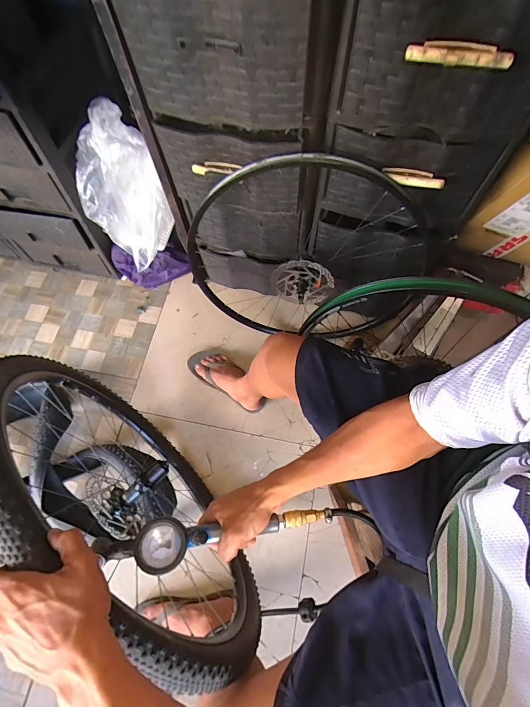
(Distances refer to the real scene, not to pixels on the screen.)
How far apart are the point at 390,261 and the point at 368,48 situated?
438mm

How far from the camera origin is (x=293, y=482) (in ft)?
1.525

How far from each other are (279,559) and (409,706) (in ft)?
1.857

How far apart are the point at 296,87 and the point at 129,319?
879 mm

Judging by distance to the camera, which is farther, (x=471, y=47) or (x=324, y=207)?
(x=324, y=207)

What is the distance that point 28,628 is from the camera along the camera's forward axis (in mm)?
303

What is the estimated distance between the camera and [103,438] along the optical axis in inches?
40.95

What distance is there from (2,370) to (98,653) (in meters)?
0.436

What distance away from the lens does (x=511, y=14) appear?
0.437 meters

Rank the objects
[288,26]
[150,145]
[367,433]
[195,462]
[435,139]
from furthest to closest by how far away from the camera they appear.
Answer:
[195,462]
[150,145]
[435,139]
[288,26]
[367,433]

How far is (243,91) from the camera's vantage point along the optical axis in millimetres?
578

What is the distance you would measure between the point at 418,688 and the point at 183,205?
3.244 ft

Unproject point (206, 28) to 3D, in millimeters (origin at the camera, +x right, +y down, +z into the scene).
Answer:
(-85, -477, 508)

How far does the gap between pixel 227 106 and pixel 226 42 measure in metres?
0.103

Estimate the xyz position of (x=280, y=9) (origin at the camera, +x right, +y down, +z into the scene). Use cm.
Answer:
(2.1, -46.0, 46.2)

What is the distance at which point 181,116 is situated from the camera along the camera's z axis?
2.128 feet

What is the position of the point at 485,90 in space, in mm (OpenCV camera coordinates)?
(334, -397, 522)

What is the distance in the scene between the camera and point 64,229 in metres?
1.039

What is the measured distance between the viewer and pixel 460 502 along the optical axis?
38.5 cm

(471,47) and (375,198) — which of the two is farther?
(375,198)

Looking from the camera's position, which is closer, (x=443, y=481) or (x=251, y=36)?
(x=443, y=481)

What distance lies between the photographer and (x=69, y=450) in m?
0.998

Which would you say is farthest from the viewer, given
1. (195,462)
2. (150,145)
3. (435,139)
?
(195,462)
